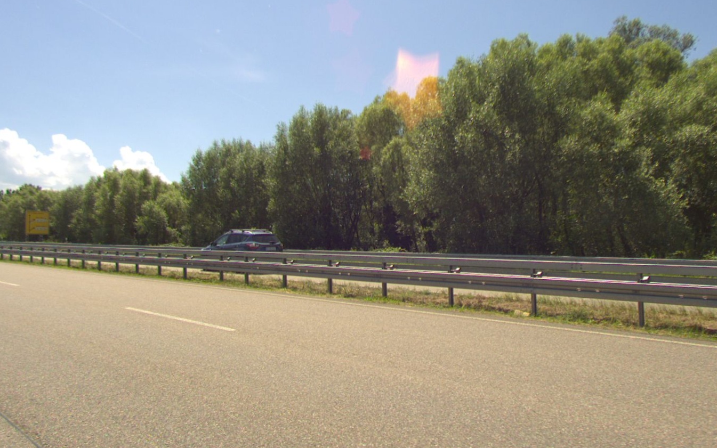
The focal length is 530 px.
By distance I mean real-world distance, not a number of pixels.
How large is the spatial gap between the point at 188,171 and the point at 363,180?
72.3 feet

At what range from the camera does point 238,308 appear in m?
11.4

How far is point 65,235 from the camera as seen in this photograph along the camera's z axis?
7884cm

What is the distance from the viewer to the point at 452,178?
29.8 meters

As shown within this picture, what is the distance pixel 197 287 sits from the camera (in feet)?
53.9

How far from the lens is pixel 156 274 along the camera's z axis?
22.2 meters

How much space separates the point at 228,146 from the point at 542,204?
31577 mm

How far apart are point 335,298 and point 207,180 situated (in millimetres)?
43647

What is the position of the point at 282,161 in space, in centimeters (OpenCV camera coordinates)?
(-596, -479, 4192)

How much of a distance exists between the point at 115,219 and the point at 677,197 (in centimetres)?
5528

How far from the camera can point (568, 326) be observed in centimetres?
877

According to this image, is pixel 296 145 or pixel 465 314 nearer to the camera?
pixel 465 314

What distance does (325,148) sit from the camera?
134 ft

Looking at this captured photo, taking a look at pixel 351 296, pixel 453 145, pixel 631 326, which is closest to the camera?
pixel 631 326

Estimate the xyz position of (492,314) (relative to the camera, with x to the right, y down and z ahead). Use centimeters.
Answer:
(263, 172, 1033)

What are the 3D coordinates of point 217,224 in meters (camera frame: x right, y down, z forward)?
(-13.10, 0.05, 49.76)

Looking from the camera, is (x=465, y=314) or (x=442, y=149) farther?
(x=442, y=149)

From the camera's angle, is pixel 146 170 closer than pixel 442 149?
No

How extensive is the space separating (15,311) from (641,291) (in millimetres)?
11929

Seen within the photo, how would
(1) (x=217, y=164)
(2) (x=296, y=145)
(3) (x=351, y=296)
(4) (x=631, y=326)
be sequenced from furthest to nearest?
(1) (x=217, y=164)
(2) (x=296, y=145)
(3) (x=351, y=296)
(4) (x=631, y=326)

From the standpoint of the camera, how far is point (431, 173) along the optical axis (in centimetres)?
2943

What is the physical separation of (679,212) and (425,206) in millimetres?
13379

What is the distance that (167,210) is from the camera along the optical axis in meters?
59.7
